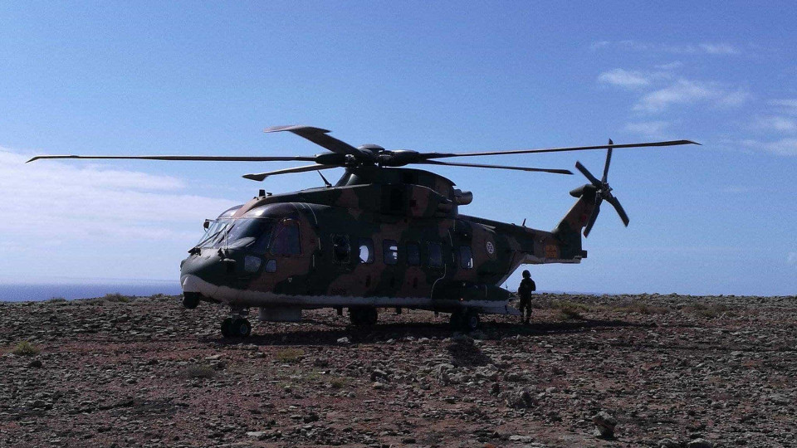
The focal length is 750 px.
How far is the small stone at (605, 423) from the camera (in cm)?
773.8
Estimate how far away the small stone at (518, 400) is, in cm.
914.8
